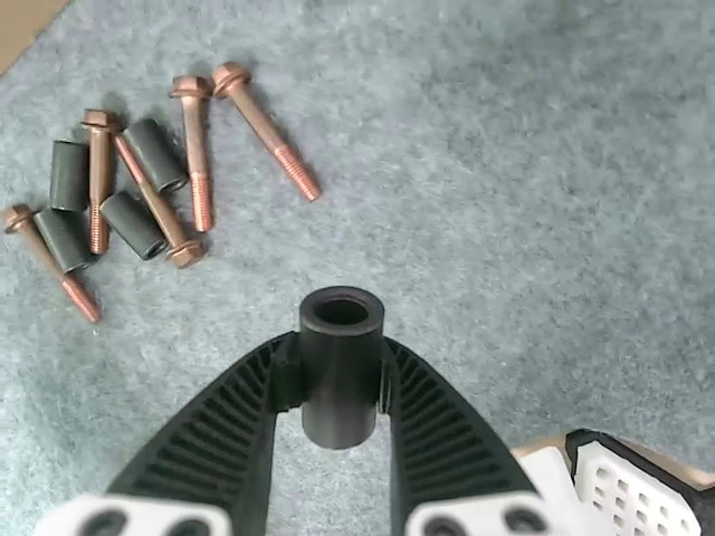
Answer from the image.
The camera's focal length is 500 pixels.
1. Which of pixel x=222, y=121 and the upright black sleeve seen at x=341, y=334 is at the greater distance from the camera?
pixel x=222, y=121
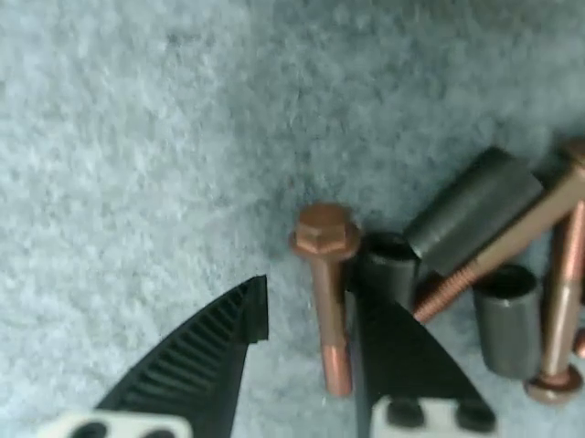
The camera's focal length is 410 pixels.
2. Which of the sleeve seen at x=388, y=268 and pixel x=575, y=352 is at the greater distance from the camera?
pixel x=575, y=352
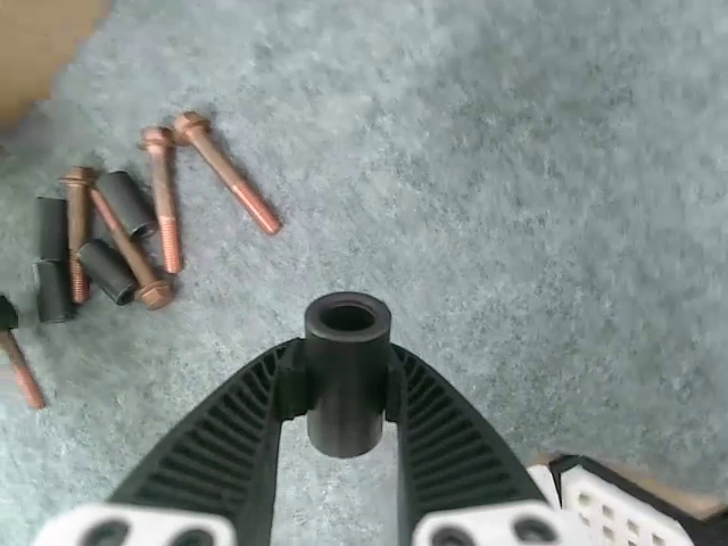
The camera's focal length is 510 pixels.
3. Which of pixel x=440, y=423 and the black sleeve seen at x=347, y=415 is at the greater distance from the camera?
the black sleeve seen at x=347, y=415
